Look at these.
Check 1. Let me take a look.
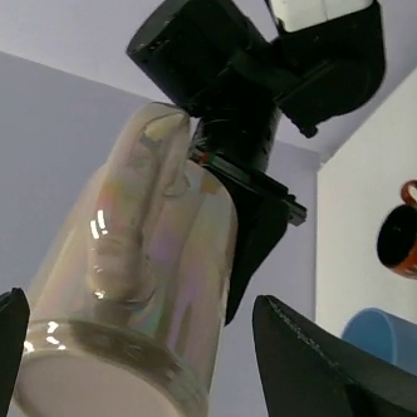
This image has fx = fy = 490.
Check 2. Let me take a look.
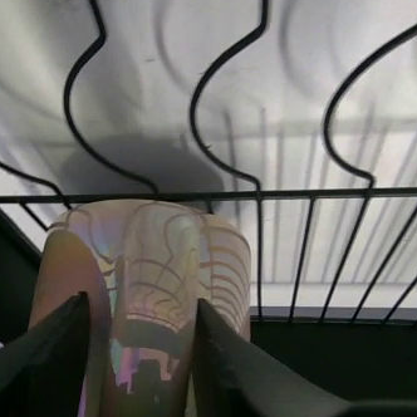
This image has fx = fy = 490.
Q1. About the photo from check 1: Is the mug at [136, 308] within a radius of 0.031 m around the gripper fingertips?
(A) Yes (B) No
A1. A

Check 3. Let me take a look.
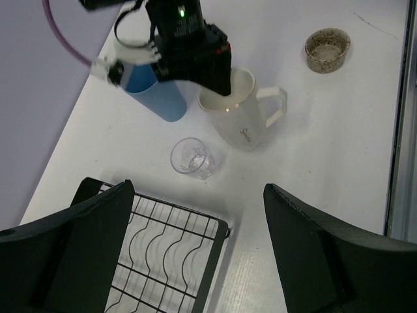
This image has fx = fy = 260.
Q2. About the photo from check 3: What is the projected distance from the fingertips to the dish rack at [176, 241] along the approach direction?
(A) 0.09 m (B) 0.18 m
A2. A

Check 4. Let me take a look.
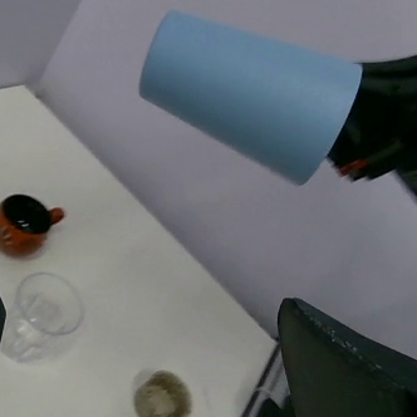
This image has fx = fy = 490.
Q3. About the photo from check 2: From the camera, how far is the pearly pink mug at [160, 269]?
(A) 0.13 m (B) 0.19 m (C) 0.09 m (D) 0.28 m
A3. A

